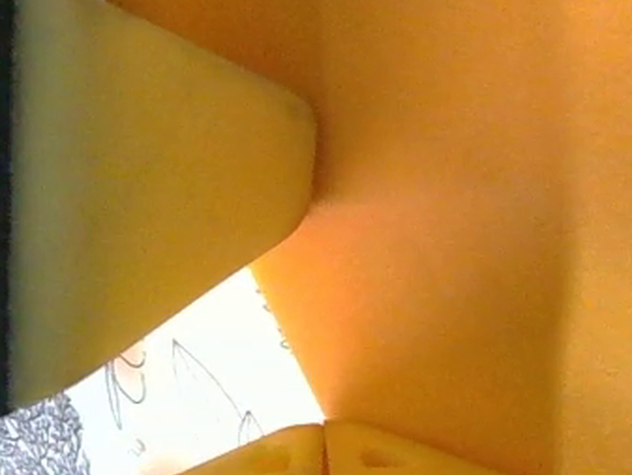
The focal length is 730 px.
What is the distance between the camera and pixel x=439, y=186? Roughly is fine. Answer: ~0.08 m
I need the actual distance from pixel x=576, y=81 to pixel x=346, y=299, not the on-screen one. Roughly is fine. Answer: ~0.04 m
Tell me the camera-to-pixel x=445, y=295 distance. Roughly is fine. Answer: ~0.08 m
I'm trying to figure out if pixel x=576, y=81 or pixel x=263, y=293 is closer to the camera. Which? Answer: pixel x=576, y=81
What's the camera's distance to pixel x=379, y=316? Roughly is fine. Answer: ~0.09 m
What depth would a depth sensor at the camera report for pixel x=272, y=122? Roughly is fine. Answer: ~0.08 m
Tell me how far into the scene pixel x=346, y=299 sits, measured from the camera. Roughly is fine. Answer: ~0.09 m
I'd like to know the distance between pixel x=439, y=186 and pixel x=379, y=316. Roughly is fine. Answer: ~0.02 m
